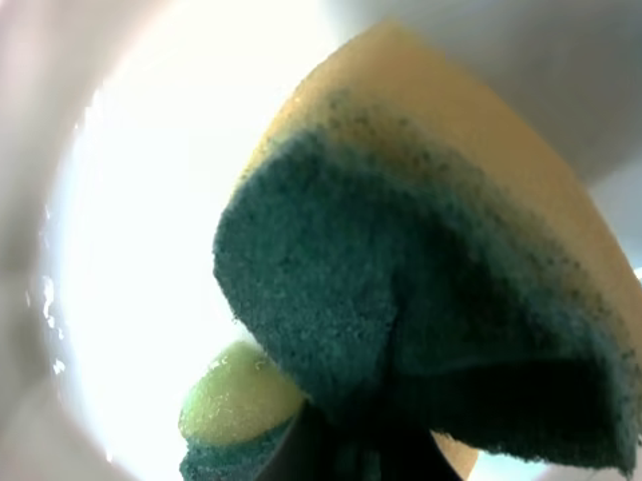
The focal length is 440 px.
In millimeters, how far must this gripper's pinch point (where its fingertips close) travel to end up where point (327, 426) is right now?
27

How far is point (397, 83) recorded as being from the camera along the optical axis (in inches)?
2.58

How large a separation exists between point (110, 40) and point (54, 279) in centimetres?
4.8

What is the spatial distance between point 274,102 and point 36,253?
53 mm

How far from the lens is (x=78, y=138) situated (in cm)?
7.7

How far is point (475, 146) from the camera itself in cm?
6.5

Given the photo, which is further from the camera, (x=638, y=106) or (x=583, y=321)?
(x=638, y=106)

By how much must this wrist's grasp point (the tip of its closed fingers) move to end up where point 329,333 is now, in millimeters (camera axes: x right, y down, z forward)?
(-6, -19, -24)

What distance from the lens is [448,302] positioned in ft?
0.205

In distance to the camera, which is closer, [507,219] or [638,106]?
[507,219]

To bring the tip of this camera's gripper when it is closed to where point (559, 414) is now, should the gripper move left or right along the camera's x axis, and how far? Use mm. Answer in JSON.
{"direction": "right", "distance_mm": 27}

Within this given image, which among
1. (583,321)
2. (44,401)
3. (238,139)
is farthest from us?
(44,401)

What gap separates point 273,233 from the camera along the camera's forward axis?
2.75 inches

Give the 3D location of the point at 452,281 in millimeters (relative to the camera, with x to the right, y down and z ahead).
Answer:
(19, 6, 62)

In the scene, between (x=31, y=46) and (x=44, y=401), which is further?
(x=44, y=401)

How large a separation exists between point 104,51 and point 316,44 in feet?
0.104

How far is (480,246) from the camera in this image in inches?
2.33

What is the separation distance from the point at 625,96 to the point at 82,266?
112 mm

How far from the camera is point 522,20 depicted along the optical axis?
7.6 cm

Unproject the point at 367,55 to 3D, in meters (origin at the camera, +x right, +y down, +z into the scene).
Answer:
(0.007, -0.029, 0.067)

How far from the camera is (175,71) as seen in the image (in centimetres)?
7.3

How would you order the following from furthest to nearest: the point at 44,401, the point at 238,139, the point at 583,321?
1. the point at 44,401
2. the point at 238,139
3. the point at 583,321

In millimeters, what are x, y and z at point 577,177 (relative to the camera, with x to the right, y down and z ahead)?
(53, -13, 85)

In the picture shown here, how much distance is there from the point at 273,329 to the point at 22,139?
0.049m

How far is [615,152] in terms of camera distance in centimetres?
8.6
